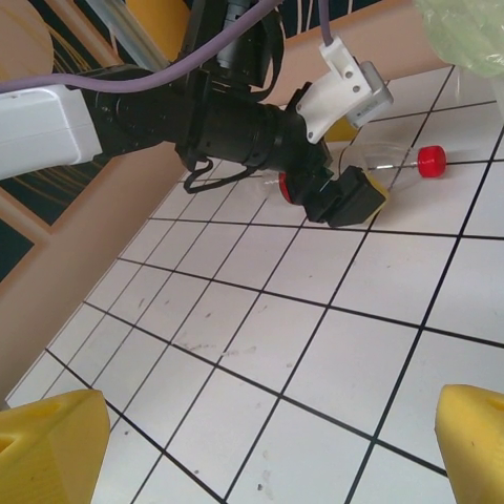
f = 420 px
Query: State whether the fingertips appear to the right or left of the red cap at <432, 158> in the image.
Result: left
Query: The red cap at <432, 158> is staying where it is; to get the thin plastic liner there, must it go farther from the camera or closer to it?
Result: farther
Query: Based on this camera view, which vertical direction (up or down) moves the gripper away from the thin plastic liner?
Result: down
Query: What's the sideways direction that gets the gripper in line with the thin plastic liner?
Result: right
